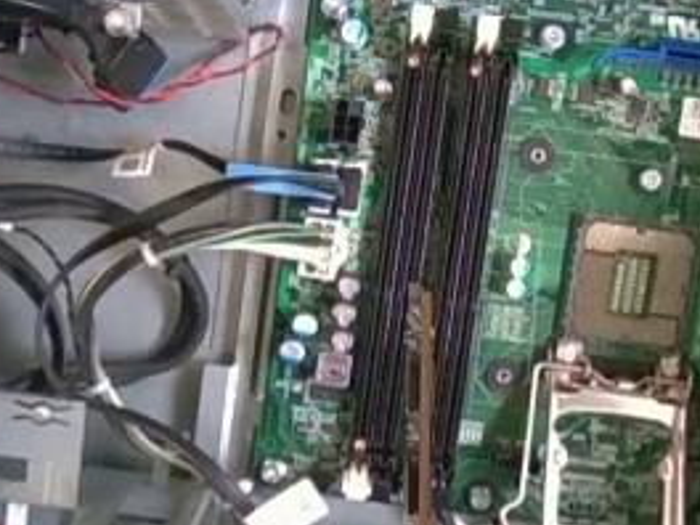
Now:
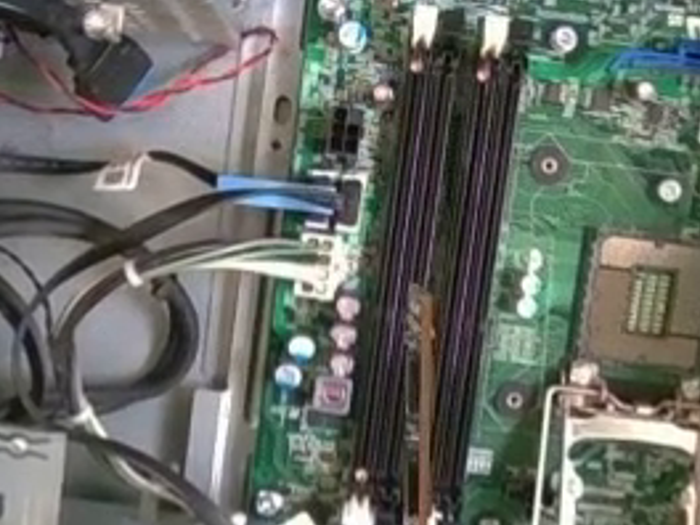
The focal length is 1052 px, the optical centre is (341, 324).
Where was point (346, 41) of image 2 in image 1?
[347, 37]
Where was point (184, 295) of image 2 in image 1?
[195, 275]
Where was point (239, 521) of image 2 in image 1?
[246, 486]
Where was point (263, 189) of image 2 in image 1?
[270, 176]
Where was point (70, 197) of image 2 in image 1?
[89, 183]
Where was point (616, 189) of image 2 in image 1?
[600, 178]
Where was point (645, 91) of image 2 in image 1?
[628, 86]
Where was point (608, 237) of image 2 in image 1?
[593, 223]
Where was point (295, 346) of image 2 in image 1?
[299, 323]
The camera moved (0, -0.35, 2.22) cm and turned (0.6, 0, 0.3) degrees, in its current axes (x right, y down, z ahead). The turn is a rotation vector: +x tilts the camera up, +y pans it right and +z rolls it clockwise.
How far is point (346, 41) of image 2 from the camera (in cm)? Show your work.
Match in image 1: (347, 37)
Lens distortion: small
Corrected for the turn = (347, 37) rotated by (-0.6, 0, -0.3) degrees = (346, 49)
Parallax in y = 49 - 41 = 8 px, too small to triangulate
Depth ≈ 31.8 cm
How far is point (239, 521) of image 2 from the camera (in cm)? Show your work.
Match in image 1: (246, 486)
Lens distortion: small
Corrected for the turn = (246, 486) rotated by (-0.6, 0, -0.3) degrees = (247, 498)
Parallax in y = 498 - 521 = -23 px
Pixels from centre = 498 - 324 = 174 px
Depth = (focal length · move down - pixels from centre · move ahead) / parallax = (1052 · (-0.35) - 174 · 2.22) / (-23) = (-368.2 - 386.28) / (-23) = -754.48 / (-23) = 32.8 cm
